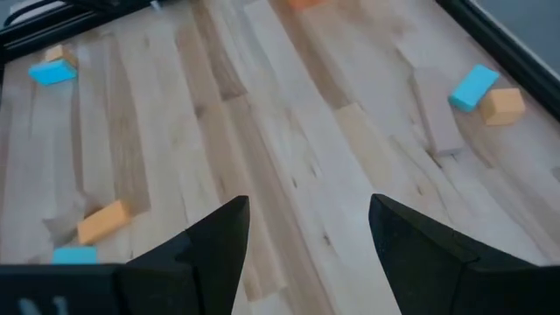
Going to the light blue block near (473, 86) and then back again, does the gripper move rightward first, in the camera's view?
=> yes
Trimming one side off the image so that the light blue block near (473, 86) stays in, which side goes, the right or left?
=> left
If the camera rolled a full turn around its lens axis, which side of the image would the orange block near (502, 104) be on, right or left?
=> right
